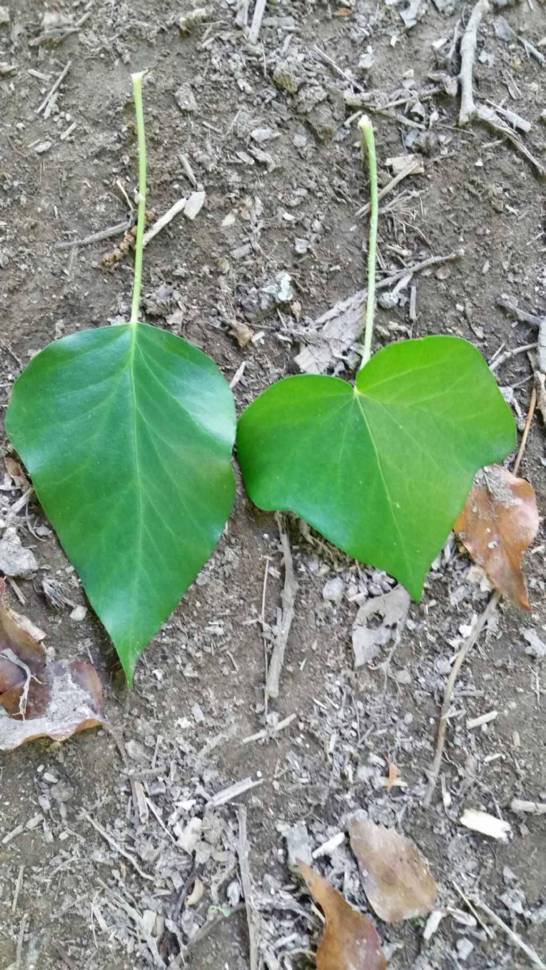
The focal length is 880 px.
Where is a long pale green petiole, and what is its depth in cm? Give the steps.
Pixel: (372, 235)
Endpoints: (360, 368), (368, 119)
Span in pixels = √((368 - 360)² + (368 - 119)²) = 249 px
Actual span ≈ 7.1 cm
Depth = focal length · actual span / span in pixels = 880 · 7.1 / 249 = 25.1 cm
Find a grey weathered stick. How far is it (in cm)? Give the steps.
Pixel: (450, 691)
Endpoints: (425, 807), (492, 594)
Span in pixels = √((492 - 425)² + (807 - 594)²) = 223 px
Actual span ≈ 6.3 cm
Depth = focal length · actual span / span in pixels = 880 · 6.3 / 223 = 24.9 cm
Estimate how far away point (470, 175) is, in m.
0.266
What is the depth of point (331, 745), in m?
0.237
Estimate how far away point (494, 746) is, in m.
0.242
